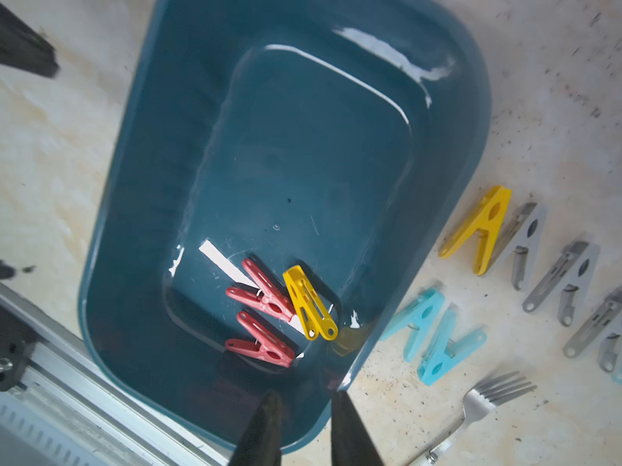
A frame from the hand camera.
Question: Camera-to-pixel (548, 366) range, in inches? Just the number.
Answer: 7.7

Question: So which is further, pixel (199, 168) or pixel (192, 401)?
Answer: pixel (199, 168)

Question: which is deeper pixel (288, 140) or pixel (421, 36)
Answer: pixel (288, 140)

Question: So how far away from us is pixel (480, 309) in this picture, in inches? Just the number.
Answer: 7.6

